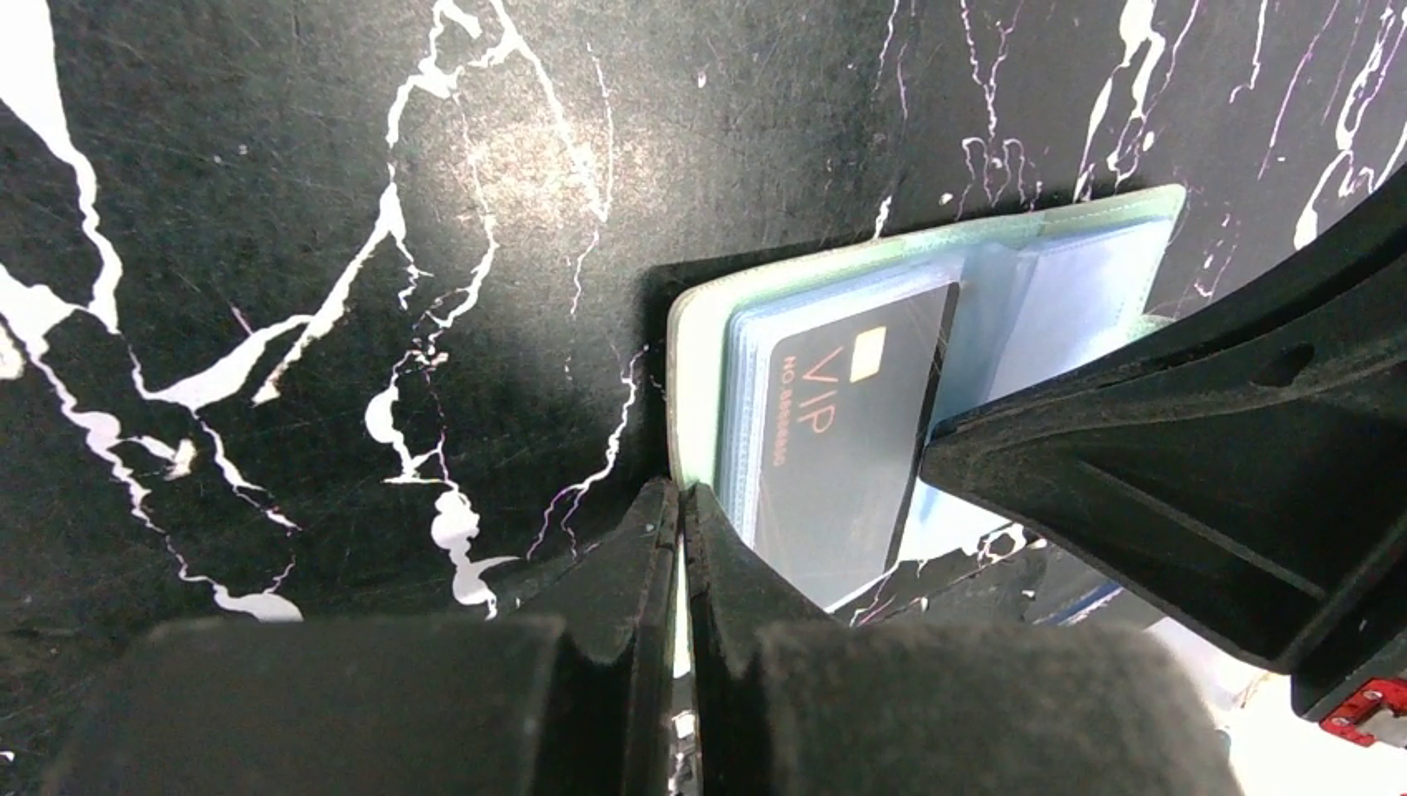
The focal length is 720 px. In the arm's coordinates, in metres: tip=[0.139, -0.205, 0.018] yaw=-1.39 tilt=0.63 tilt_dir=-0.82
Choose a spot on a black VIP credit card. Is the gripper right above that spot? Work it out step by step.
Black VIP credit card: at (851, 373)
Spot straight below the gripper: (668, 479)
Error right in the picture ≈ 0.036 m
Error up in the picture ≈ 0.022 m
Picture right, in the arm's axes = (cos(yaw), sin(yaw)) = (cos(-1.39), sin(-1.39)) = (0.180, -0.984)
Picture up, in the arm's axes = (-sin(yaw), cos(yaw)) = (0.984, 0.180)
Move = error right × picture right + error up × picture up = 0.036 × (0.180, -0.984) + 0.022 × (0.984, 0.180) = (0.028, -0.031) m
Goal = tip + move = (0.139, -0.205) + (0.028, -0.031) = (0.167, -0.236) m
Distance to move = √(0.028² + (-0.031)²) = 0.042 m
Lined up (within 0.02 m)? 0.042 ≥ 0.02, so no
